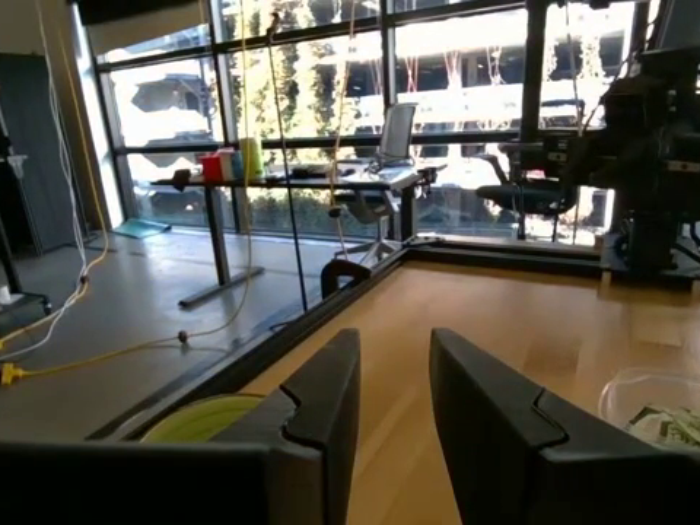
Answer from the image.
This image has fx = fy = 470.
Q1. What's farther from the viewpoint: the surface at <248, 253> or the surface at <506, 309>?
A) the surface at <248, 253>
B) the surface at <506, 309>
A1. A

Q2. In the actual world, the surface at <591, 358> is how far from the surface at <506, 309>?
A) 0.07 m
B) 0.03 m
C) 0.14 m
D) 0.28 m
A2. C

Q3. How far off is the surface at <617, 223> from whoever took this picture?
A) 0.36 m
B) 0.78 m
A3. B

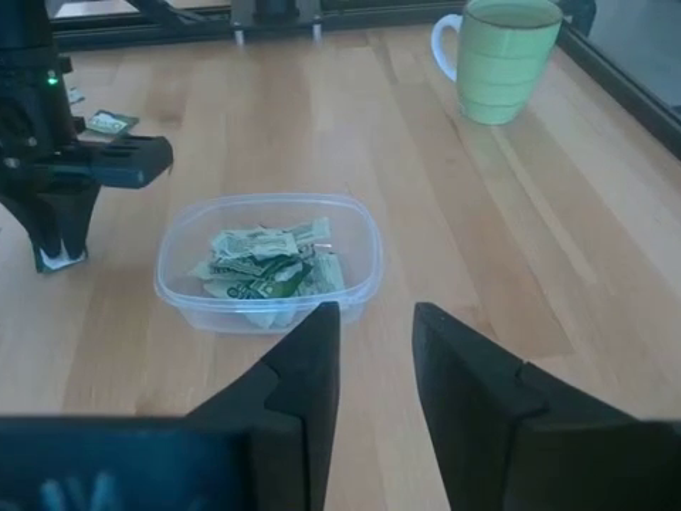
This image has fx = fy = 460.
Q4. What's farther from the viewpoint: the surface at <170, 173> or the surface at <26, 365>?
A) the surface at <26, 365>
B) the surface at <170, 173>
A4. B

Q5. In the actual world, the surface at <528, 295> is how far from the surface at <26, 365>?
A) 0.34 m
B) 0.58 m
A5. A

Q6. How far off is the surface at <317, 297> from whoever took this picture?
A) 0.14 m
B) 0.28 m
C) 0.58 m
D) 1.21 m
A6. B

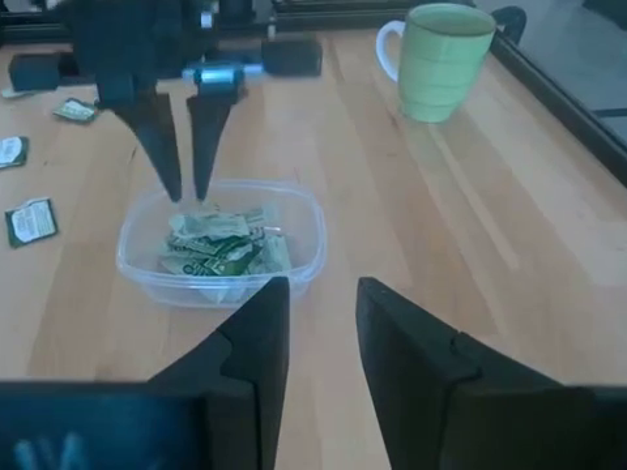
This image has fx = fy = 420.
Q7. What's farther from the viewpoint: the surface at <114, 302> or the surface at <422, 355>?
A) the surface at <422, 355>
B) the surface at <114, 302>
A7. B

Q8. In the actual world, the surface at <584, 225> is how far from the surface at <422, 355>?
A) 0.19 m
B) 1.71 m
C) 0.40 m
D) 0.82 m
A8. C

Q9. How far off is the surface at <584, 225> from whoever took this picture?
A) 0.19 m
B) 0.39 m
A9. B

